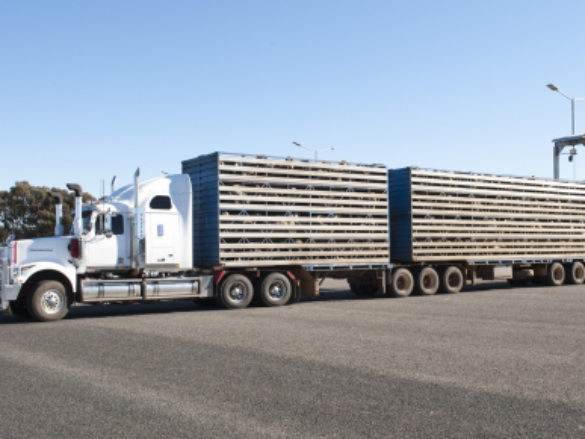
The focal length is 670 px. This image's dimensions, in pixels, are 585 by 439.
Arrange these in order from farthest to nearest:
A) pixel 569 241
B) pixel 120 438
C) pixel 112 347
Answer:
1. pixel 569 241
2. pixel 112 347
3. pixel 120 438

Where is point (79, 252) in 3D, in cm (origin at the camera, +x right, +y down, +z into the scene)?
(-487, 75, 1599)

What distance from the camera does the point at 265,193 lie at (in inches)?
696

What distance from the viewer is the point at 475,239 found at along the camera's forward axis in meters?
21.9

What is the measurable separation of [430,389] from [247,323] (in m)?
7.38

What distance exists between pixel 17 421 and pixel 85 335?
6.37 metres

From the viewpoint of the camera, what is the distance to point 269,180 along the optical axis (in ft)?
58.3

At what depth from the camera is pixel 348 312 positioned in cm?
1615

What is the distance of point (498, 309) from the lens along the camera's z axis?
15768mm

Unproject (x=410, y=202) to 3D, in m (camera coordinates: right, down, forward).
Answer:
(3.67, -0.54, 20.46)

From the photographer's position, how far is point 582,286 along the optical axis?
23480 mm

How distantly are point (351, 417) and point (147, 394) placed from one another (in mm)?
2445

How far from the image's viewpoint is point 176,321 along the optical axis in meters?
14.9

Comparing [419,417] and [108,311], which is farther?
[108,311]

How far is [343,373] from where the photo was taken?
324 inches

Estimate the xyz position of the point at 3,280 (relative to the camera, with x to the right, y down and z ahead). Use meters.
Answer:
(-6.23, 1.33, 15.25)

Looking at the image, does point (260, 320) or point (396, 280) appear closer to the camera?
point (260, 320)

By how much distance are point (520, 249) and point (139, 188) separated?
13436 mm

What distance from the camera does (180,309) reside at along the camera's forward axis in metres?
18.4

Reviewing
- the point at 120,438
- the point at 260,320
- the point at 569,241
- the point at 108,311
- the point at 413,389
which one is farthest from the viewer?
the point at 569,241

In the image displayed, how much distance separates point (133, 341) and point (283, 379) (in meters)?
4.51

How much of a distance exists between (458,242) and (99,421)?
16.7 m
